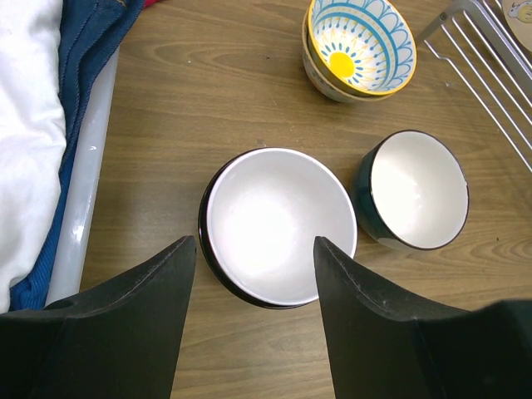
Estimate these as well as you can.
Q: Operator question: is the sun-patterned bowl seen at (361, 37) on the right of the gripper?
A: Yes
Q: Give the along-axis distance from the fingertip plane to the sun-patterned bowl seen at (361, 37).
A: Estimated 11.4 in.
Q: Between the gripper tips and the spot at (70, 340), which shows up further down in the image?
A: The spot at (70, 340) is further down in the image.
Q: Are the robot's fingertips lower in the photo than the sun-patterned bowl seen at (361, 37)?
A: Yes.
